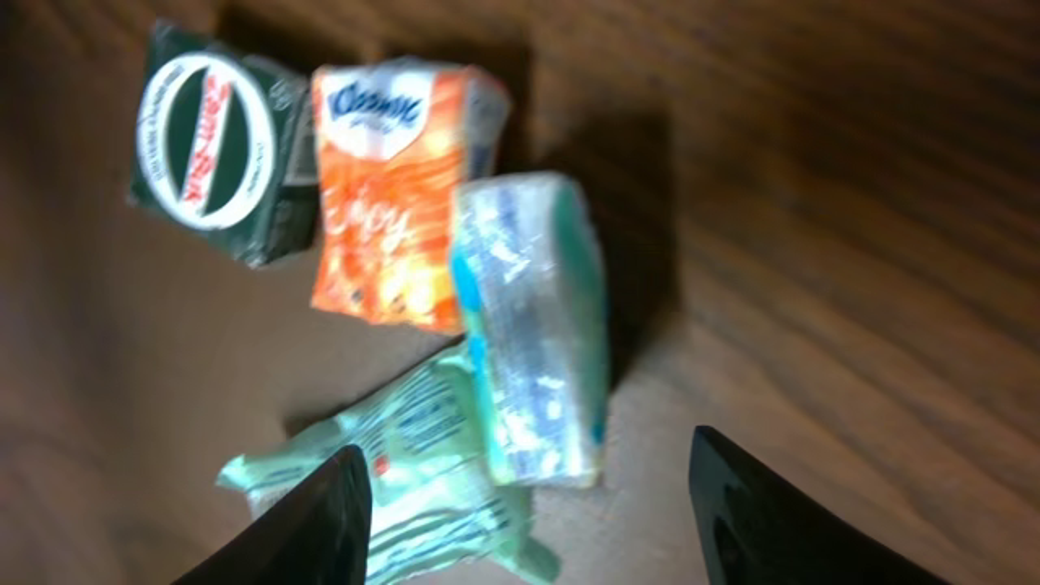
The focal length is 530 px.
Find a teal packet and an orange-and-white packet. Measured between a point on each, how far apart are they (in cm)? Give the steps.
Teal packet: at (528, 278), depth: about 12.2 cm
Orange-and-white packet: at (410, 112), depth: about 14.3 cm
Offset across the image: about 5.5 cm
Depth offset = 14.3 - 12.2 = 2.1 cm
Straight-line distance = sqrt(offset across the image^2 + depth offset^2) = sqrt(5.5^2 + 2.1^2) = 5.9 cm
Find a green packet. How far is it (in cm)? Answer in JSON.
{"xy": [449, 519], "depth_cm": 15.2}
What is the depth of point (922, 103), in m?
0.131
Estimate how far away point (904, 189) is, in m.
0.135
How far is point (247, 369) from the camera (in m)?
0.217
